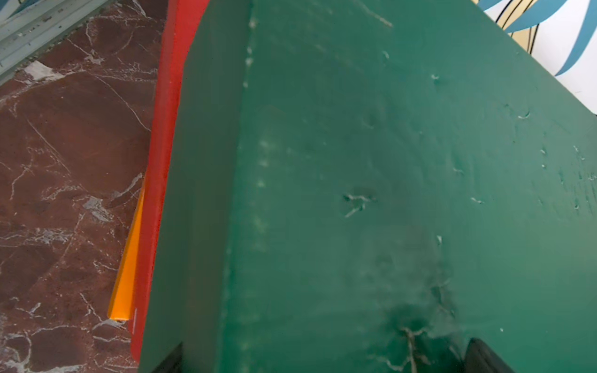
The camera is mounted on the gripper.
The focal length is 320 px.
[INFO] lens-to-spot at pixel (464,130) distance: 0.121 m
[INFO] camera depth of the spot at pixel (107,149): 0.393 m
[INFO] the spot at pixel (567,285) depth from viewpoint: 0.149 m
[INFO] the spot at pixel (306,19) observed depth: 0.084 m
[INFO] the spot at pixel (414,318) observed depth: 0.084 m
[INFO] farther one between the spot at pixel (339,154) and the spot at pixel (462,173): the spot at pixel (462,173)
